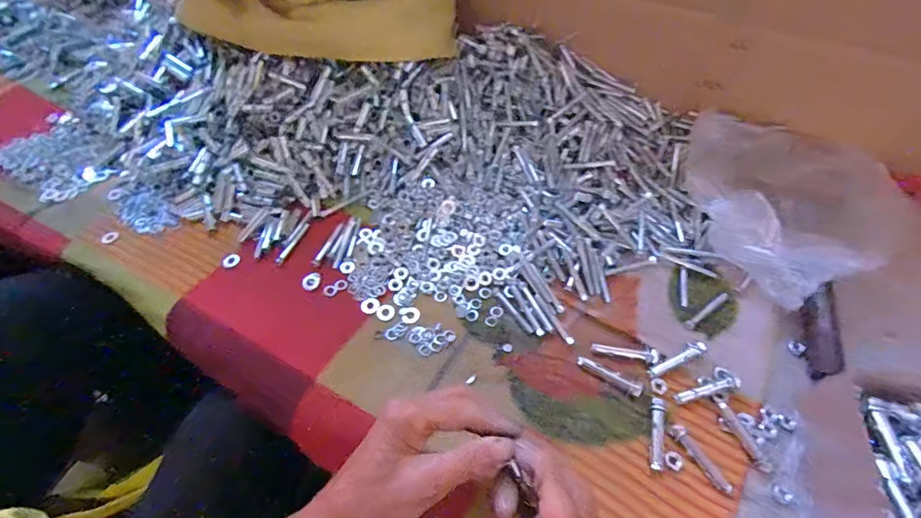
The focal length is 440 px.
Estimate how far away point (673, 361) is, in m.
0.40
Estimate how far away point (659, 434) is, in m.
0.36
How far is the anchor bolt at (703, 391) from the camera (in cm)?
38.5
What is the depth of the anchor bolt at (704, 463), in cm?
35.8
